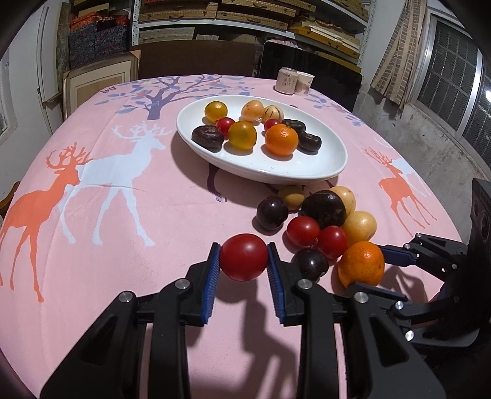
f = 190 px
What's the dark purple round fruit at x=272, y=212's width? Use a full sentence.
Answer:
The dark purple round fruit at x=272, y=212 has a width of 3.1cm.
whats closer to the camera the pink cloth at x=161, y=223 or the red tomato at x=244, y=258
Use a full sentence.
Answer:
Out of the pink cloth at x=161, y=223 and the red tomato at x=244, y=258, closest to the camera is the red tomato.
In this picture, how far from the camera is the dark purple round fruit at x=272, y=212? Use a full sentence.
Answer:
The dark purple round fruit at x=272, y=212 has a depth from the camera of 16.6cm.
